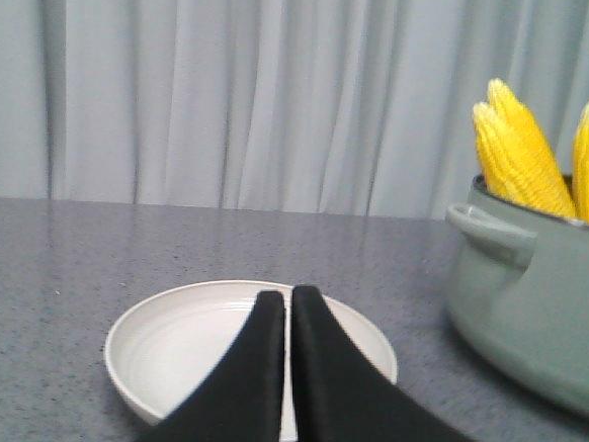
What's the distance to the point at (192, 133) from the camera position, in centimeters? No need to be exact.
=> 74 cm
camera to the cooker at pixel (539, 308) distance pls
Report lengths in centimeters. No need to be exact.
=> 35 cm
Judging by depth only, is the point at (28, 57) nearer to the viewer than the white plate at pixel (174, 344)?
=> no
